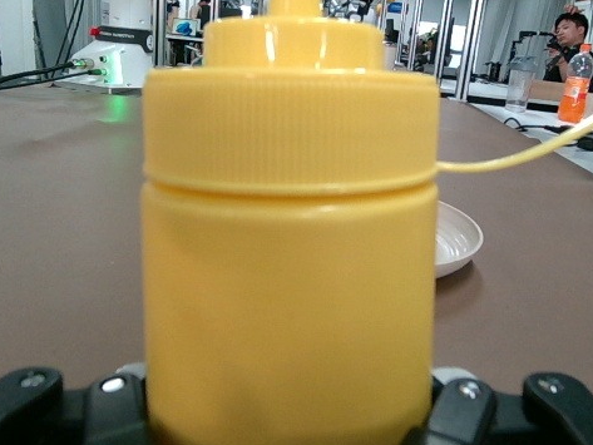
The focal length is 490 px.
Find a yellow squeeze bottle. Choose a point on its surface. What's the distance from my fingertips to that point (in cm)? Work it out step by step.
Where the fingertips would meet: pixel (305, 337), depth ≈ 16.4 cm
Yellow squeeze bottle: pixel (290, 235), depth ≈ 7.2 cm
Ahead = object depth - fingertip depth = 7.2 - 16.4 = -9.2 cm
Right of the fingertips ≈ 0.4 cm
Down from the fingertips ≈ -4.9 cm
Total distance = √(ahead² + right² + down²) = √((-9.2)² + 0.4² + (-4.9)²) = 10.4 cm
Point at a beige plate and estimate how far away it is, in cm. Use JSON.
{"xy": [455, 235], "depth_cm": 45.6}
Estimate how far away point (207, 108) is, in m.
0.073
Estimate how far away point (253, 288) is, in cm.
7.4
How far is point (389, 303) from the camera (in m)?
0.081
